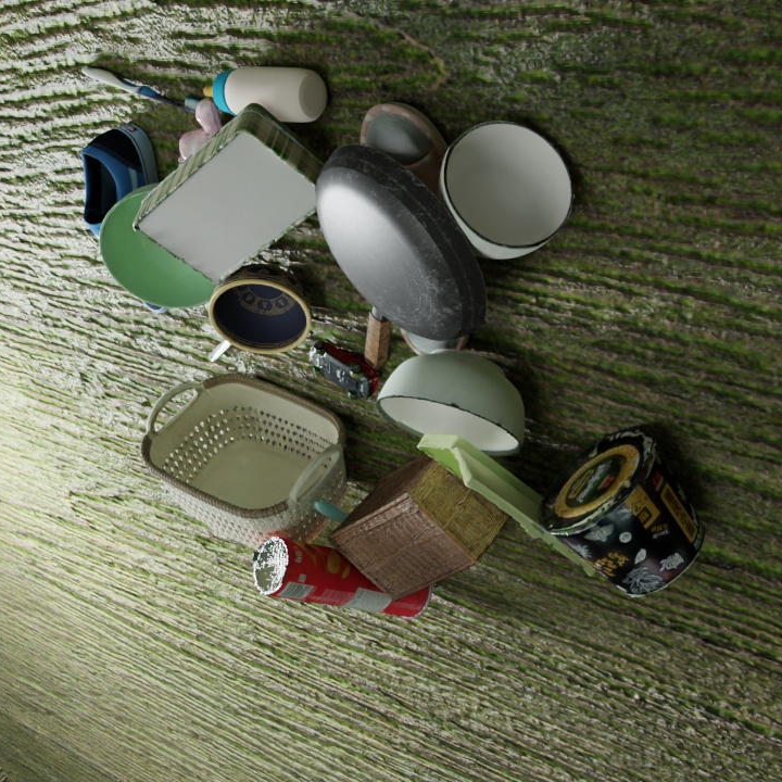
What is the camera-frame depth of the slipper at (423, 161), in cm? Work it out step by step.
Opposite edges: (394, 102), (448, 348)
True size across the line of sight ≈ 24.5 cm
Size in pixels = √((448 − 394)² + (348 − 102)²) = 252 px
Focal length ≈ 1000 px
Distance = focal length × true size / size in pixels = 1000 × 24.5 / 252 = 97.2 cm
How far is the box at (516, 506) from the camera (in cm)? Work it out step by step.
Opposite edges: (421, 439), (600, 576)
True size across the line of sight ≈ 23.0 cm
Size in pixels = √((600 − 421)² + (576 − 439)²) = 225 px
Distance = focal length × true size / size in pixels = 1000 × 23.0 / 225 = 102.2 cm
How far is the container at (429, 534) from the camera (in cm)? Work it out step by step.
Opposite edges: (461, 480), (366, 578)
True size across the line of sight ≈ 15.7 cm
Size in pixels = √((461 − 366)² + (578 − 480)²) = 136 px
Distance = focal length × true size / size in pixels = 1000 × 15.7 / 136 = 115.4 cm
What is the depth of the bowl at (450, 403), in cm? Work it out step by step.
Opposite edges: (381, 389), (525, 429)
True size across the line of sight ≈ 15.1 cm
Size in pixels = √((525 − 381)² + (429 − 389)²) = 149 px
Distance = focal length × true size / size in pixels = 1000 × 15.1 / 149 = 101.3 cm
